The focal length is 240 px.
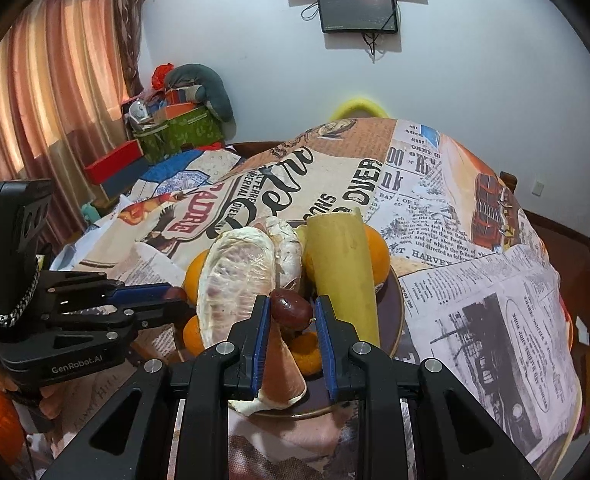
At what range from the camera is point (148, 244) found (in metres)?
0.27

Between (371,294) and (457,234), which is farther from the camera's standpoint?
(457,234)

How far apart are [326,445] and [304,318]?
0.300ft

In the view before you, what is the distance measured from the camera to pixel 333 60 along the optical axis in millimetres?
1036

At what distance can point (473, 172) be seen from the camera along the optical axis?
37.4cm

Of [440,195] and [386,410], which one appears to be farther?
[440,195]

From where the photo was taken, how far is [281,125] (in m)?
1.44

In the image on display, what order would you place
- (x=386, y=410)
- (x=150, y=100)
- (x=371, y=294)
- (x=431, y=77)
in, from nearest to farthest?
(x=386, y=410) → (x=371, y=294) → (x=431, y=77) → (x=150, y=100)

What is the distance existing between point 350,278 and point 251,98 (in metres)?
1.62

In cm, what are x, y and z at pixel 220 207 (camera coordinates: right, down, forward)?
(-10.9, -4.8, 33.5)

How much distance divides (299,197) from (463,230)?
0.781ft

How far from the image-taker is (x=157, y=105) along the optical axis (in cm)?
129.7

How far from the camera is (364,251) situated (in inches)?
4.95

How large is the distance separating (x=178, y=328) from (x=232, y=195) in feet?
0.76

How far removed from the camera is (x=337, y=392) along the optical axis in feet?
0.20

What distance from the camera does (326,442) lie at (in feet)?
0.36

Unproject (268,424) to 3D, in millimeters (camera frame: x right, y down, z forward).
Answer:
(-17, 122, 123)

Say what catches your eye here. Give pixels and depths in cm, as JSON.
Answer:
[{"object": "glossy reddish-brown date-like fruit", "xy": [291, 308], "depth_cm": 11.6}]
